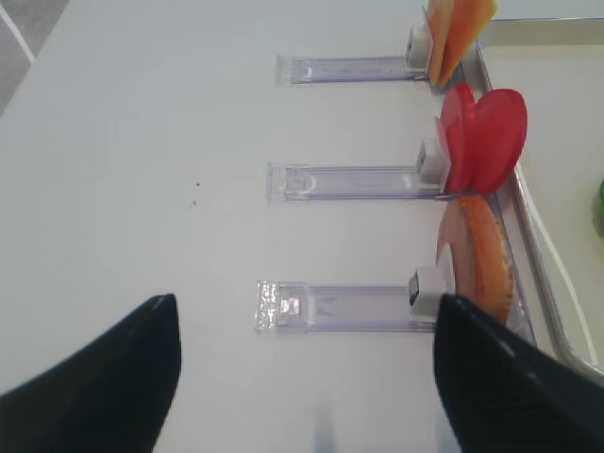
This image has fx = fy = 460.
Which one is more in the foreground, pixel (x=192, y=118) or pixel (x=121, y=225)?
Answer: Pixel (x=121, y=225).
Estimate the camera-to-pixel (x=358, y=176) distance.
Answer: 39.9 cm.
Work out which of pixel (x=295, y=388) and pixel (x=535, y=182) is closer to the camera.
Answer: Pixel (x=295, y=388).
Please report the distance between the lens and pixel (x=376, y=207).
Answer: 38.0 cm.
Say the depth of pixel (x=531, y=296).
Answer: 32.8 cm.
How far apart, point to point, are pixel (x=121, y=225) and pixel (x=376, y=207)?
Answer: 21.0 cm.
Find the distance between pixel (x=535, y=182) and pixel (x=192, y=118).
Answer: 31.6 cm.
